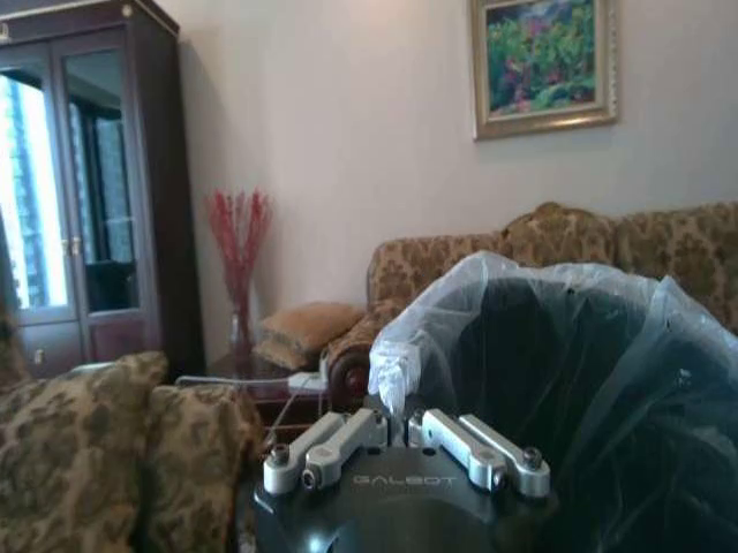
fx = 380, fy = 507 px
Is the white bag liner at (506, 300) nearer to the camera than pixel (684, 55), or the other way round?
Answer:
white bag liner at (506, 300)
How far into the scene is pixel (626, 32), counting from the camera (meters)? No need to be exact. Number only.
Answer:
2.08
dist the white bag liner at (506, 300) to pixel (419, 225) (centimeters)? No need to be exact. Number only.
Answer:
200
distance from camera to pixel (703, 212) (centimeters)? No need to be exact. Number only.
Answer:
182
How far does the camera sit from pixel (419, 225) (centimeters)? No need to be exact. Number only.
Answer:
223
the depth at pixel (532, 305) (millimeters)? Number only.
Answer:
252
